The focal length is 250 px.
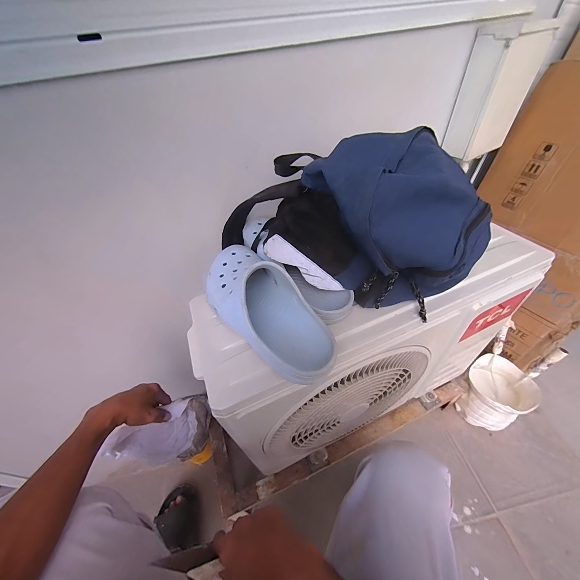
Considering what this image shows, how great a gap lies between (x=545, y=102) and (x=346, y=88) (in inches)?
22.08

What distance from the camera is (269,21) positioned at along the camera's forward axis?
1.152 feet

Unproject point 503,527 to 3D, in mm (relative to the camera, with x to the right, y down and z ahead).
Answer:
(521, 579, 618)

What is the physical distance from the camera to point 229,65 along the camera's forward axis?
14.67 inches

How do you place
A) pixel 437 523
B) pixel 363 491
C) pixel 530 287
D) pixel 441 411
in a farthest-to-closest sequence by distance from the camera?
pixel 441 411 → pixel 530 287 → pixel 363 491 → pixel 437 523

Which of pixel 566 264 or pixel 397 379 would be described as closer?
pixel 397 379

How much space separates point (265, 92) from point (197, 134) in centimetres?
13.4

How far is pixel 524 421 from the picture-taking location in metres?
0.77

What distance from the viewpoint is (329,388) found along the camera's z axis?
15.65 inches

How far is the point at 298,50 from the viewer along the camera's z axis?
15.57 inches

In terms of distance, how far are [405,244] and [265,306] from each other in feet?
0.71

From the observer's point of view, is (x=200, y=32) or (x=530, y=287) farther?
(x=530, y=287)

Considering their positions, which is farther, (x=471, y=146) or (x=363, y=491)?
(x=471, y=146)

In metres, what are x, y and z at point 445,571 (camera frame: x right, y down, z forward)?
(0.176, 0.318, 0.287)

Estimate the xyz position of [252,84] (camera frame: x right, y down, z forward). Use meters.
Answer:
(-0.059, -0.330, 0.406)

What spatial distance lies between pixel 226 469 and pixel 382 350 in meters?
0.53

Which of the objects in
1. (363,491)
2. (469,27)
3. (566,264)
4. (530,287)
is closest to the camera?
(363,491)

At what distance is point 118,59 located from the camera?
30.6 centimetres

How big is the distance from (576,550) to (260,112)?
1.16 metres

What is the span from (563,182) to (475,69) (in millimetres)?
340

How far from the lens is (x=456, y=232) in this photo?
33.4cm

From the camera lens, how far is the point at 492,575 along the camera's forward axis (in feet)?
1.87

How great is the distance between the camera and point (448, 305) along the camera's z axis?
403 millimetres
